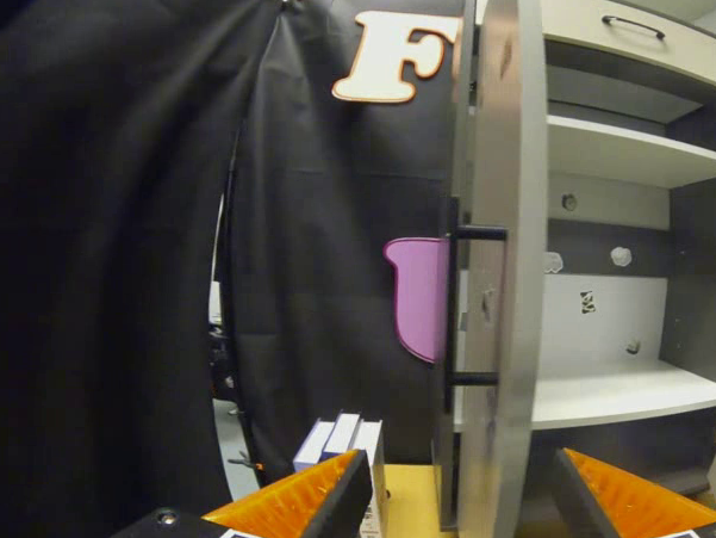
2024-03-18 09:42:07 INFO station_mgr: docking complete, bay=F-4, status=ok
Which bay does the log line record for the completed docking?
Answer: The log line records bay F-4.
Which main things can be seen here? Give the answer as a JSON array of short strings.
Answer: ["black curtain", "letter F decoration", "pink decoration", "open cabinet door", "shelves", "white boxes", "orange gripper fingers"]
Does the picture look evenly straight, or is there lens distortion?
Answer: Wide-angle lens distortion
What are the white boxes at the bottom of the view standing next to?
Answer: They are standing next to the yellow surface, in front of the black curtain.
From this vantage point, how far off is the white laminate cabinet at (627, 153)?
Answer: 45.4 cm
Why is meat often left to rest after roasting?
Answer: So it keeps its juices
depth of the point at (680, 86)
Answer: 39.3 cm
